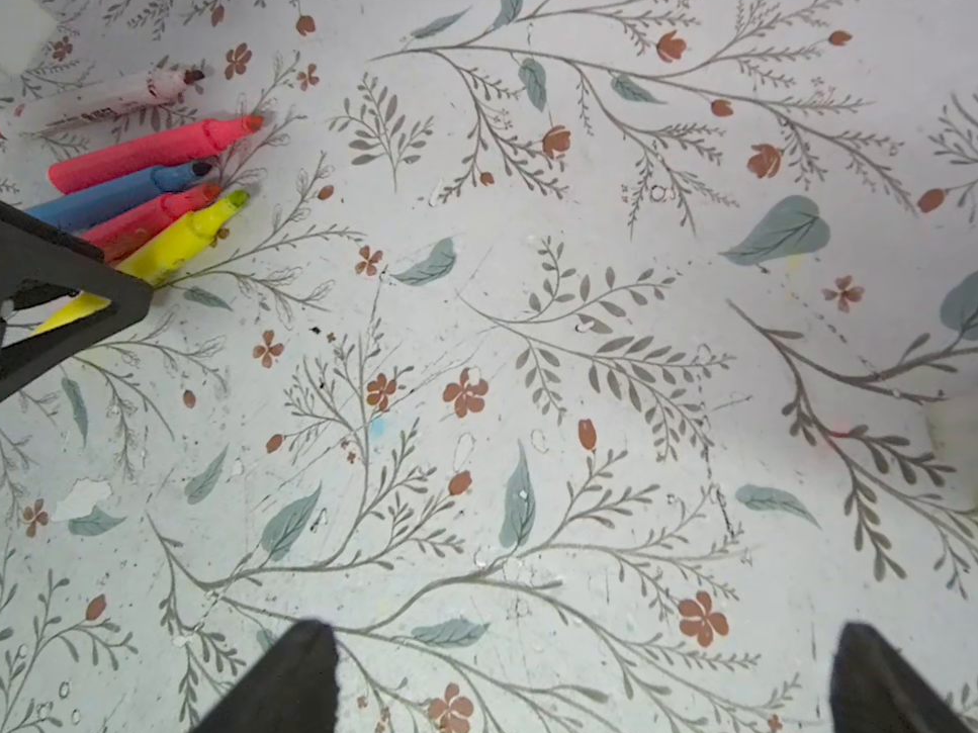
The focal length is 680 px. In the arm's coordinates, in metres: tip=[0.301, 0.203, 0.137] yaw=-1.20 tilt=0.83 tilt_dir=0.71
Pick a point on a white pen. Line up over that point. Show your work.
White pen: at (88, 104)
Going straight down, the gripper lands at: (715, 573)
Gap right in the picture ≈ -0.284 m
Gap up in the picture ≈ 0.190 m
Picture right, in the arm's axes = (cos(yaw), sin(yaw)) = (cos(-1.20), sin(-1.20)) = (0.362, -0.932)
Picture up, in the arm's axes = (-sin(yaw), cos(yaw)) = (0.932, 0.362)
Move = gap right × picture right + gap up × picture up = -0.284 × (0.362, -0.932) + 0.190 × (0.932, 0.362) = (0.074, 0.333) m
New position = tip + move = (0.301, 0.203) + (0.074, 0.333) = (0.375, 0.536) m
Distance to move = √(0.074² + 0.333²) = 0.341 m
Lined up before moving (within 0.02 m)? 0.341 ≥ 0.02, so no
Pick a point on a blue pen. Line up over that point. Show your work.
Blue pen: at (81, 209)
Going straight down, the gripper lands at: (715, 573)
Gap right in the picture ≈ -0.280 m
Gap up in the picture ≈ 0.140 m
Picture right, in the arm's axes = (cos(yaw), sin(yaw)) = (cos(-1.20), sin(-1.20)) = (0.362, -0.932)
Picture up, in the arm's axes = (-sin(yaw), cos(yaw)) = (0.932, 0.362)
Move = gap right × picture right + gap up × picture up = -0.280 × (0.362, -0.932) + 0.140 × (0.932, 0.362) = (0.029, 0.312) m
New position = tip + move = (0.301, 0.203) + (0.029, 0.312) = (0.330, 0.515) m
Distance to move = √(0.029² + 0.312²) = 0.313 m
Lined up before moving (within 0.02 m)? 0.313 ≥ 0.02, so no
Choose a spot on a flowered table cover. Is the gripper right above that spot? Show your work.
Flowered table cover: at (722, 7)
Going straight down, the gripper lands at: (715, 573)
Gap right in the picture ≈ 0.015 m
Gap up in the picture ≈ 0.181 m
Picture right, in the arm's axes = (cos(yaw), sin(yaw)) = (cos(-1.20), sin(-1.20)) = (0.362, -0.932)
Picture up, in the arm's axes = (-sin(yaw), cos(yaw)) = (0.932, 0.362)
Move = gap right × picture right + gap up × picture up = 0.015 × (0.362, -0.932) + 0.181 × (0.932, 0.362) = (0.174, 0.052) m
New position = tip + move = (0.301, 0.203) + (0.174, 0.052) = (0.475, 0.255) m
Distance to move = √(0.174² + 0.052²) = 0.182 m
Lined up (within 0.02 m)? 0.182 ≥ 0.02, so no
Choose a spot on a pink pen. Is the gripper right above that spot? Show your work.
Pink pen: at (189, 143)
Going straight down, the gripper lands at: (715, 573)
Gap right in the picture ≈ -0.221 m
Gap up in the picture ≈ 0.162 m
Picture right, in the arm's axes = (cos(yaw), sin(yaw)) = (cos(-1.20), sin(-1.20)) = (0.362, -0.932)
Picture up, in the arm's axes = (-sin(yaw), cos(yaw)) = (0.932, 0.362)
Move = gap right × picture right + gap up × picture up = -0.221 × (0.362, -0.932) + 0.162 × (0.932, 0.362) = (0.071, 0.265) m
New position = tip + move = (0.301, 0.203) + (0.071, 0.265) = (0.372, 0.468) m
Distance to move = √(0.071² + 0.265²) = 0.274 m
Lined up (within 0.02 m)? 0.274 ≥ 0.02, so no
